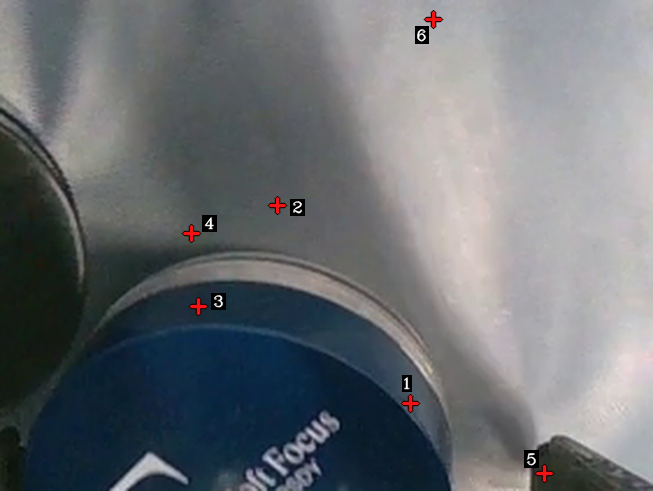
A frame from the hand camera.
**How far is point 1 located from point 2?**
1.5 in.

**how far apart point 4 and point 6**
1.9 in.

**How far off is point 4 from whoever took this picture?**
5.6 in.

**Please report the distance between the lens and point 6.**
5.5 in.

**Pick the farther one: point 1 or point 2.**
Point 2.

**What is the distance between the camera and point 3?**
4.7 in.

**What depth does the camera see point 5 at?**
5.6 in.

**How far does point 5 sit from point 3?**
2.5 in.

